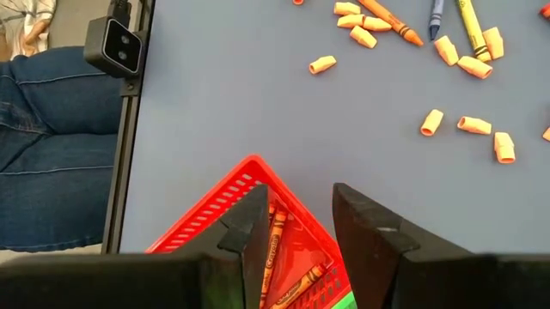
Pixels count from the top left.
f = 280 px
> If the image is read out row by row starting from the top, is the whole orange crayon at pixel [394, 22] reached before the orange crayon stub at pixel [314, 274]?
A. yes
B. no
A
> If the screen darkens row by row starting at the top, which of the whole orange crayon at pixel [394, 22] or the orange crayon stub at pixel [314, 274] goes dark first?
A. the whole orange crayon
B. the orange crayon stub
A
> Does the whole orange crayon at pixel [394, 22] appear somewhere other than right of the photo's centre?
A. yes
B. no
B
